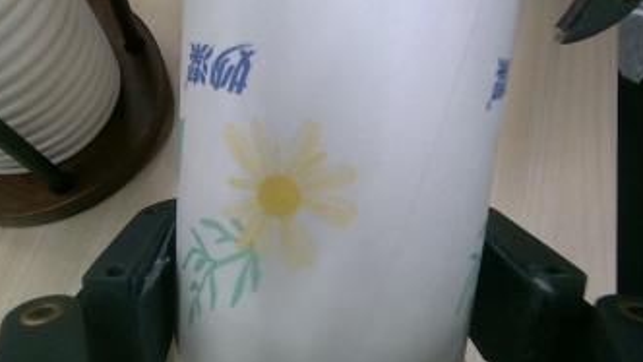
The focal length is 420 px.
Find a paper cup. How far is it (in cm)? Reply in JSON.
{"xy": [345, 60], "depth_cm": 5.0}
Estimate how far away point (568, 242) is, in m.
0.16
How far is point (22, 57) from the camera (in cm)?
11.3
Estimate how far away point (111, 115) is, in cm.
16.0
